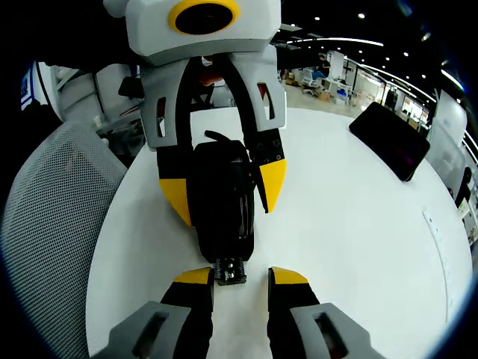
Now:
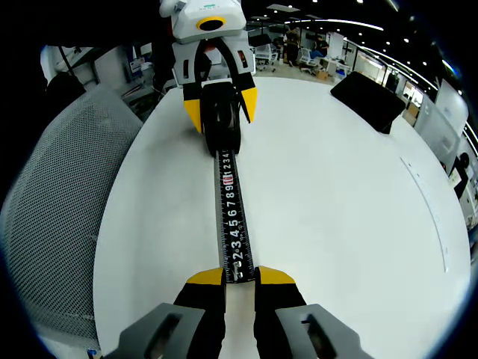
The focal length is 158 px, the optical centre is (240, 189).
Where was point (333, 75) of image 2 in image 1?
[335, 95]
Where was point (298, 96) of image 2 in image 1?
[315, 136]
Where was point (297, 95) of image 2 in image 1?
[314, 135]
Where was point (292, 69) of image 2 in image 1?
[294, 90]
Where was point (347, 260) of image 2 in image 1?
out of view
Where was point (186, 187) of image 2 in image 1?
hidden
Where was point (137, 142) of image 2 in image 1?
[117, 199]
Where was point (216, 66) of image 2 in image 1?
[219, 89]
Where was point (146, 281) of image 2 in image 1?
out of view
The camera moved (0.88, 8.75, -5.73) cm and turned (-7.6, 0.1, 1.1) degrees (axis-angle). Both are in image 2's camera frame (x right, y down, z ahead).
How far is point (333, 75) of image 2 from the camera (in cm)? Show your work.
Same point in image 1: (335, 95)
Lens distortion: too large to triangulate
Depth by eye ≈ 280.7 cm
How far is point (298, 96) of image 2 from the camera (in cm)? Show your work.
Same point in image 1: (315, 136)
Lens distortion: too large to triangulate
Depth by eye ≈ 34.9 cm
